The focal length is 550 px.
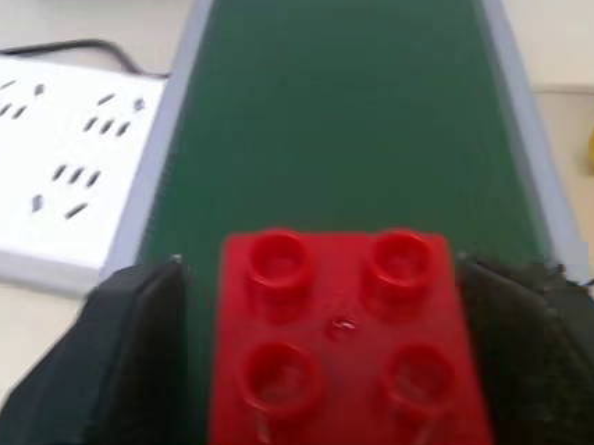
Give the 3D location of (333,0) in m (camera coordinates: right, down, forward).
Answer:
(0.011, -0.068, 0.167)

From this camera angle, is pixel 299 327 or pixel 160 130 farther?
pixel 160 130

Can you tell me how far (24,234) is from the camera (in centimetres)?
16.3

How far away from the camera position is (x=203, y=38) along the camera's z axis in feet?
0.500

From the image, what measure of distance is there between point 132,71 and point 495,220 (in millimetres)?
201

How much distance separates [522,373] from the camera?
80 mm

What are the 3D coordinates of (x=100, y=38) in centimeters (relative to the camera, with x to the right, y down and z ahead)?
(-10.1, -9.6, 27.8)

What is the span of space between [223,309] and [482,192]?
0.215ft

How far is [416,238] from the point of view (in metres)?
0.084

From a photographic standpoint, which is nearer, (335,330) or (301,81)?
(335,330)

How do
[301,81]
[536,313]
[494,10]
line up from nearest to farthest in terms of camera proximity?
[536,313] < [301,81] < [494,10]

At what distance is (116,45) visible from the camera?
271mm

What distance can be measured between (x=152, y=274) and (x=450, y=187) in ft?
0.216

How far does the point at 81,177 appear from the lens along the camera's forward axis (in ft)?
0.579

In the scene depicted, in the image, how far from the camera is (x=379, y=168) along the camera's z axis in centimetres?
12.2

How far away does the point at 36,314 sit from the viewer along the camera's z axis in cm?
17.0

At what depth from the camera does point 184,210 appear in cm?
11.3

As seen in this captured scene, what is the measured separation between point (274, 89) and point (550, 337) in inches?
3.57

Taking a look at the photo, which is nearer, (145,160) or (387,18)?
(145,160)

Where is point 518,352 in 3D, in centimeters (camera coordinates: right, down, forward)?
(3.2, 1.9, 8.1)

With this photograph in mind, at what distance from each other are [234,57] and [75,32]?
0.175 metres

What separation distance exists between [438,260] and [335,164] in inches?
1.75

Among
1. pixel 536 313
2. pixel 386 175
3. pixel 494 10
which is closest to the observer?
pixel 536 313
